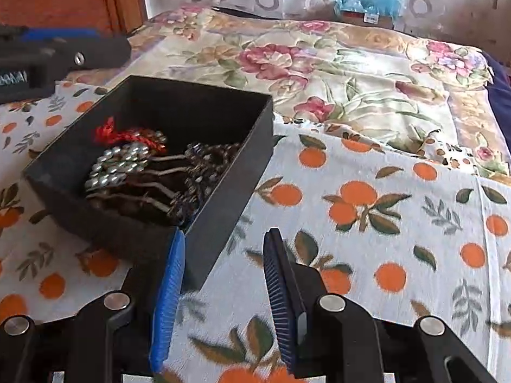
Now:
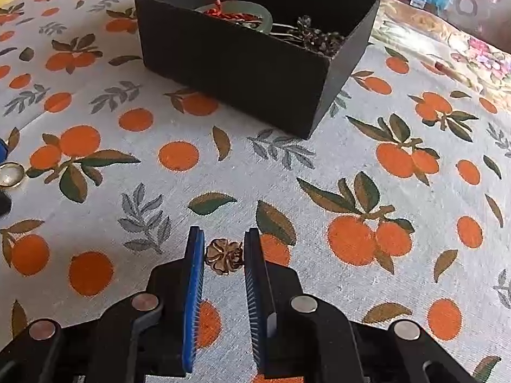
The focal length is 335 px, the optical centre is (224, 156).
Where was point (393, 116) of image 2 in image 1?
[299, 235]
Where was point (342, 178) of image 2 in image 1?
[233, 327]
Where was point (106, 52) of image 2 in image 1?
[26, 208]
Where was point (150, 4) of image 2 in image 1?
[34, 182]
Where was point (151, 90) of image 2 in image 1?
[63, 251]
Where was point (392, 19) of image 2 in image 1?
[345, 46]
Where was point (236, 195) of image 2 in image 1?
hidden
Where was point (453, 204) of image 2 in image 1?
hidden
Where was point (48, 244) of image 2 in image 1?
out of view
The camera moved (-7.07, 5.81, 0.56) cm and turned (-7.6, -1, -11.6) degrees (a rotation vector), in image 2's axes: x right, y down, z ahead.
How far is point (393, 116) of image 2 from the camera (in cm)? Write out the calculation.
Match in image 1: (299, 235)
Lens distortion: too large to triangulate
Depth ≈ 20.4 cm
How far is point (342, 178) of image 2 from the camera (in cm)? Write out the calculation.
Match in image 1: (233, 327)
Lens distortion: too large to triangulate
Depth ≈ 17.0 cm
